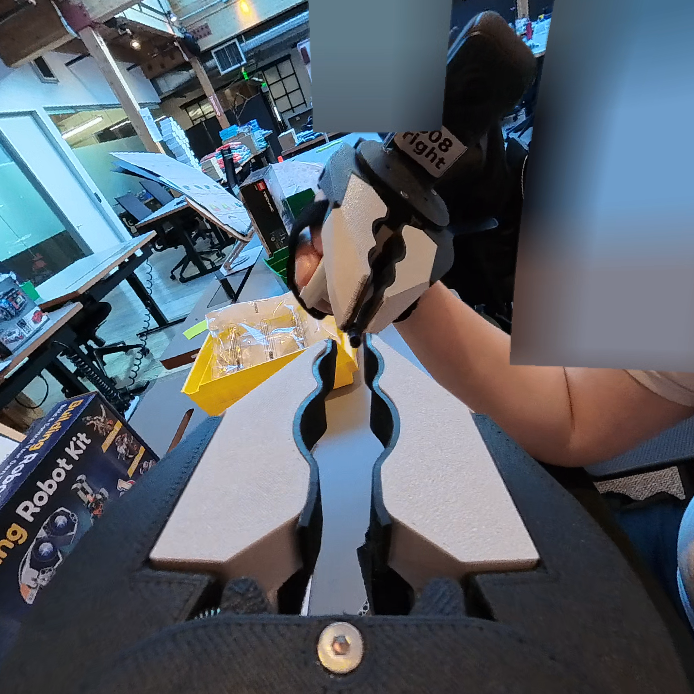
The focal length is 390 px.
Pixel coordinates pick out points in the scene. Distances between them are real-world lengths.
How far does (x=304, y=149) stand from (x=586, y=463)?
13.198ft

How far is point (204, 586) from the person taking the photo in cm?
5.9

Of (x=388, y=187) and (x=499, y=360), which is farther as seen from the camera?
(x=499, y=360)

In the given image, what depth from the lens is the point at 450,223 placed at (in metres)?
1.158

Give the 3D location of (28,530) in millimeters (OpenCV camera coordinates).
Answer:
(-287, 167, 345)

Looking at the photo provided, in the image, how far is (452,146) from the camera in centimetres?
24.7

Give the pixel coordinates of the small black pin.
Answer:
(355, 339)

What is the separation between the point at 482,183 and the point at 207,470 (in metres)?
1.165

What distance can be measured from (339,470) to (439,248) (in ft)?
1.248

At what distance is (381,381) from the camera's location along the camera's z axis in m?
0.107

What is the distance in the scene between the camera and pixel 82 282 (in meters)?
2.358

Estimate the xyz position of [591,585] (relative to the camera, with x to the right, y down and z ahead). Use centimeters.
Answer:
(3.8, 3.7, 5.7)

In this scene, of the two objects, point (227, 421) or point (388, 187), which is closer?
point (227, 421)

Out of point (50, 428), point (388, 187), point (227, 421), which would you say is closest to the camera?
point (227, 421)

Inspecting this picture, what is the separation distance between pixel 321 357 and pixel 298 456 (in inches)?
1.64

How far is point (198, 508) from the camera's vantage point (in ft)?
0.234

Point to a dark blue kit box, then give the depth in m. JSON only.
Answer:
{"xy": [13, 515], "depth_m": 0.337}

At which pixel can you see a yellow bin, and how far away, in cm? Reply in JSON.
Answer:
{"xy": [209, 389], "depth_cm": 66.0}

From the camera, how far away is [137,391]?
8.732ft

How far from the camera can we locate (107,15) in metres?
5.392
